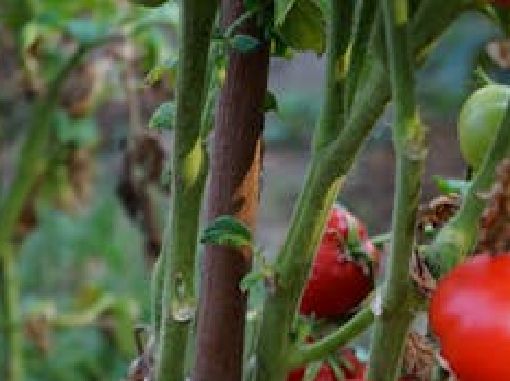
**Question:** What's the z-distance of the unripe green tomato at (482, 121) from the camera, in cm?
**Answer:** approx. 90.5 centimetres

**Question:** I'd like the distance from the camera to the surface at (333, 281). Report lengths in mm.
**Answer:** approx. 1020 millimetres

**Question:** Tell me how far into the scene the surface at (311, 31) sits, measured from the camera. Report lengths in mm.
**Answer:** approx. 975 millimetres

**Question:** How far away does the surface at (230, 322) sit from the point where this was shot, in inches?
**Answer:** approx. 39.9 inches

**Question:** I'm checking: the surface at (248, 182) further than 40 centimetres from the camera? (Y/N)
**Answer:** Y

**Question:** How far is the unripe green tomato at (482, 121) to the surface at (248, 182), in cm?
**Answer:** approx. 14.8 centimetres

